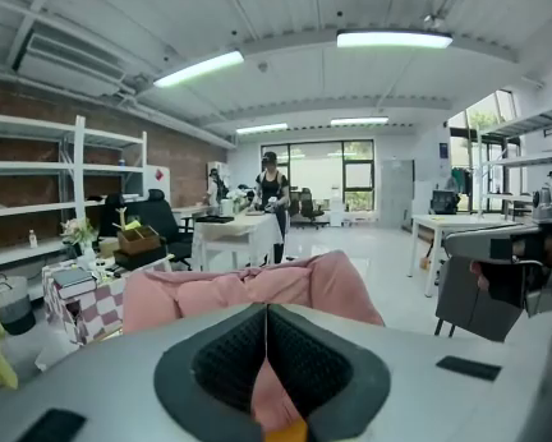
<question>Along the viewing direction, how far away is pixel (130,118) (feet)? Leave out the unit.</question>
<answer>8.0</answer>
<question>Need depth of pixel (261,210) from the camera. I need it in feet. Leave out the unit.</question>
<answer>7.6</answer>
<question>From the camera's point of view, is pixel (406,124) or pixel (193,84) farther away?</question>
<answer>pixel (406,124)</answer>
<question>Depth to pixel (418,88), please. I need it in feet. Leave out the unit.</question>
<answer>8.5</answer>
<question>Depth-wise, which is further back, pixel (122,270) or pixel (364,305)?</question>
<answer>pixel (122,270)</answer>
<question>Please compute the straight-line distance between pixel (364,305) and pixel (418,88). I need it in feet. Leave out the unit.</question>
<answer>13.2</answer>
